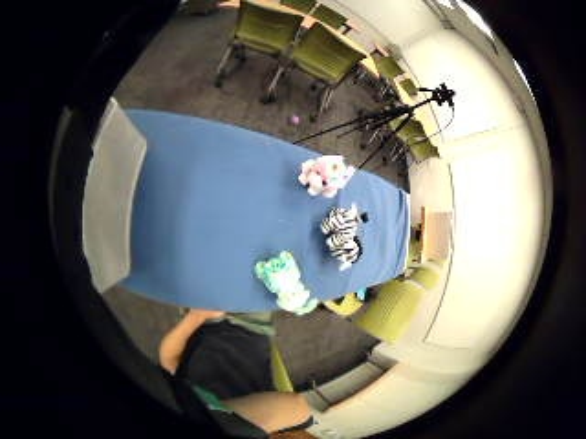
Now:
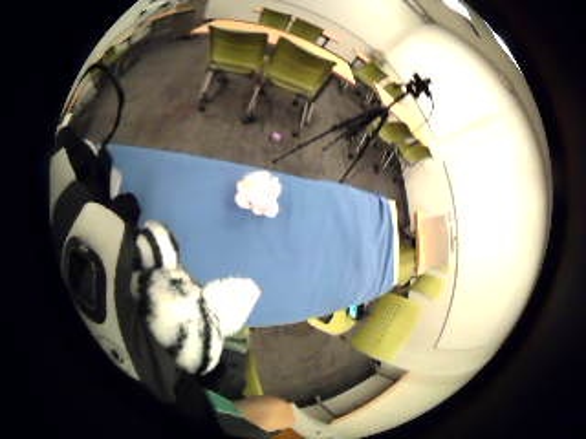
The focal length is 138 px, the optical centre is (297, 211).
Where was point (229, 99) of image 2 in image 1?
[246, 78]
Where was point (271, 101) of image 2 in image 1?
[289, 83]
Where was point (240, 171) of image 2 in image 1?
[298, 150]
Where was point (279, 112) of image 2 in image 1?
[297, 95]
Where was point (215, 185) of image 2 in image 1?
[272, 162]
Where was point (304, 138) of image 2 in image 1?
[321, 124]
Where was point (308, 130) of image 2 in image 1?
[324, 116]
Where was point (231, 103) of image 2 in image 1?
[248, 81]
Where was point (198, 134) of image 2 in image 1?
[214, 110]
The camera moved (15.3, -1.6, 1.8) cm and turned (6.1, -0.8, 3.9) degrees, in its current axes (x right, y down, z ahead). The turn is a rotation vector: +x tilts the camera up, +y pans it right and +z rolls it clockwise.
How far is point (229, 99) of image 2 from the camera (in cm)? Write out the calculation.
In image 1: (246, 78)
Lens distortion: too large to triangulate
Depth by eye ≈ 121.4 cm
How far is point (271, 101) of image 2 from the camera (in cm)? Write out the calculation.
In image 1: (289, 83)
Lens distortion: too large to triangulate
Depth by eye ≈ 143.3 cm
